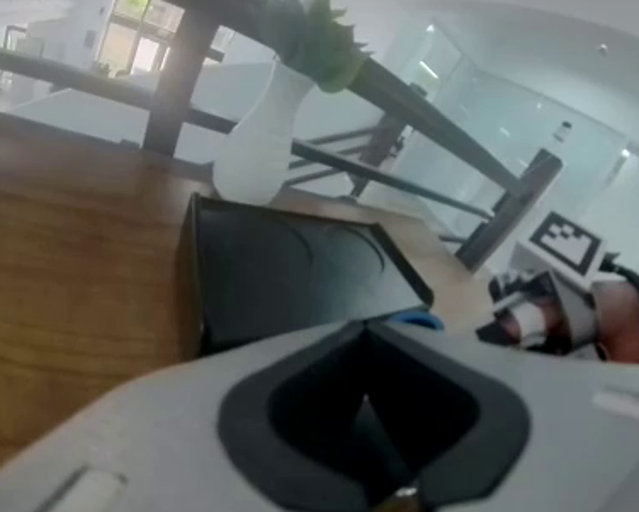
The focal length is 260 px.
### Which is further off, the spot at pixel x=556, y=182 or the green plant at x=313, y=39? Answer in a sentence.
Of the two, the spot at pixel x=556, y=182 and the green plant at x=313, y=39, the farther is the spot at pixel x=556, y=182.

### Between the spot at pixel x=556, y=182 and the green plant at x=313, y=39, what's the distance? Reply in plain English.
Straight-line distance, the spot at pixel x=556, y=182 to the green plant at x=313, y=39: 12.1 ft.

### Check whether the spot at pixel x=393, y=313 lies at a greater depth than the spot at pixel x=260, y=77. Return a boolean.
False

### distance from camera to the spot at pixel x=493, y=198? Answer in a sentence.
The spot at pixel x=493, y=198 is at a depth of 9.8 ft.

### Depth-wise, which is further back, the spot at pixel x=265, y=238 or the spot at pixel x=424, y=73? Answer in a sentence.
Of the spot at pixel x=265, y=238 and the spot at pixel x=424, y=73, the more distant from the viewpoint is the spot at pixel x=424, y=73.

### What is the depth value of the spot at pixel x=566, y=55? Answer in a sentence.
The camera is separated from the spot at pixel x=566, y=55 by 5.6 ft.

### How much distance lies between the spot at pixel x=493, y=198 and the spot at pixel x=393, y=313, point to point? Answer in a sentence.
The distance from the spot at pixel x=493, y=198 to the spot at pixel x=393, y=313 is 12.0 ft.

